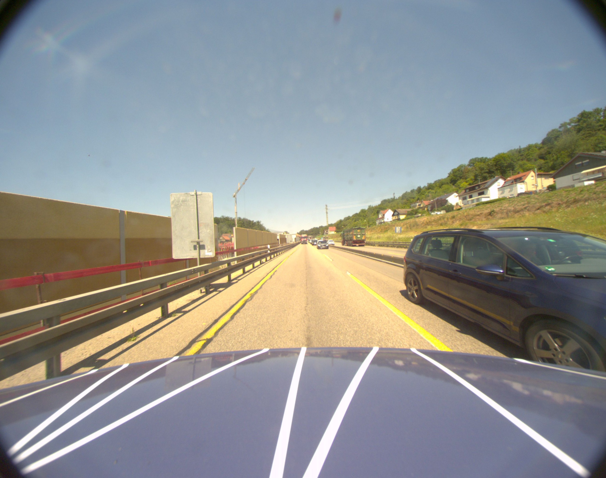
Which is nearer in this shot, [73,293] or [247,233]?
[73,293]

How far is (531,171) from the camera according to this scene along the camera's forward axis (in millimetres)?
64085

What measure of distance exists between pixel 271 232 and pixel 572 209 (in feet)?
162

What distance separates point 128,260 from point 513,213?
63459 millimetres

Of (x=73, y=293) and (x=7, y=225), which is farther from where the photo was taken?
(x=73, y=293)

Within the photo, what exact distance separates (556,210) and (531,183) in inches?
1523

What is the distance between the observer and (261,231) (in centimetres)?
3725

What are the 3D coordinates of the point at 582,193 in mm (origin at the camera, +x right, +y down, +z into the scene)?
(46654, -8059, 35611)

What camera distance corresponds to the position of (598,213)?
26.1 metres

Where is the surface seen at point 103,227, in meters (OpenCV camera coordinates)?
(-7.91, -0.54, 8.39)

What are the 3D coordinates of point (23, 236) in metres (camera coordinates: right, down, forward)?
(-7.94, -0.15, 6.02)

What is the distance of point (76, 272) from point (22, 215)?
223 centimetres

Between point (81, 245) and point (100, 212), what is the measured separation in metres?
1.49

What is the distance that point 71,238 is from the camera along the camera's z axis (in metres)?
7.26

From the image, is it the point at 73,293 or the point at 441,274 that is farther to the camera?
the point at 73,293

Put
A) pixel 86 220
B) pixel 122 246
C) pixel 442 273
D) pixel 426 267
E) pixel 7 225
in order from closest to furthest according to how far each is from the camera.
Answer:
pixel 442 273 < pixel 426 267 < pixel 7 225 < pixel 86 220 < pixel 122 246

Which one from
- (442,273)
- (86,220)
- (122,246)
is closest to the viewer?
(442,273)

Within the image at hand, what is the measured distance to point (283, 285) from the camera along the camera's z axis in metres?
7.91

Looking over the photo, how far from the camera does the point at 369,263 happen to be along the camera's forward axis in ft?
45.4

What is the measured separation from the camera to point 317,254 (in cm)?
2321

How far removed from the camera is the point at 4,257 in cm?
561

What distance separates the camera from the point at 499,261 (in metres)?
4.33

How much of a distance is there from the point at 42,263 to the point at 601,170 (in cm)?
8470
